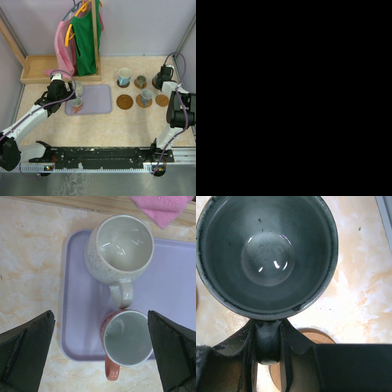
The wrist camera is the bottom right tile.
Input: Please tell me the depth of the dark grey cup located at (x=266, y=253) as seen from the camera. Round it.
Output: approx. 13cm
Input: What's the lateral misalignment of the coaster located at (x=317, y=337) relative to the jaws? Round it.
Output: right by 5cm
